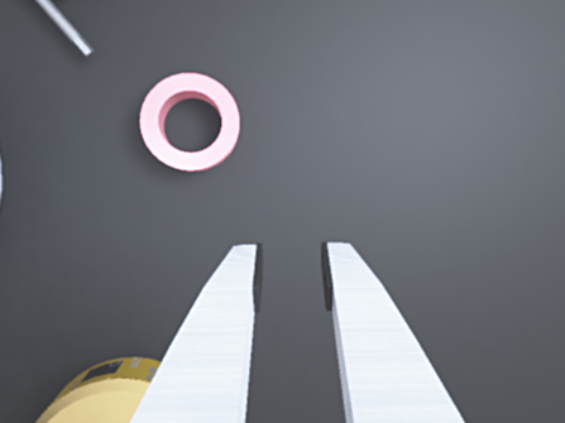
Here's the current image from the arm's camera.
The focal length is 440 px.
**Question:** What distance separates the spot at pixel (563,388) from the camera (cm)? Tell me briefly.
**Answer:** The spot at pixel (563,388) sits 27.4 centimeters from the camera.

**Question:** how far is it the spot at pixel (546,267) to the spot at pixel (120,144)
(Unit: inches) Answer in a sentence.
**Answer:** The real-world distance between the spot at pixel (546,267) and the spot at pixel (120,144) is approximately 10.3 inches.

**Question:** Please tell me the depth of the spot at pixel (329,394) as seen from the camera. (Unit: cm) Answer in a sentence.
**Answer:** The spot at pixel (329,394) is at a depth of 25.7 centimeters.

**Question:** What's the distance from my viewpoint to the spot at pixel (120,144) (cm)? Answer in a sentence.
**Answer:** The spot at pixel (120,144) is at a depth of 23.6 centimeters.

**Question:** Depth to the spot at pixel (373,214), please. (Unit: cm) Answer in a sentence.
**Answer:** The camera is separated from the spot at pixel (373,214) by 25.5 centimeters.

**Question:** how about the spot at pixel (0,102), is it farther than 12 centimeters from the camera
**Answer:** Yes

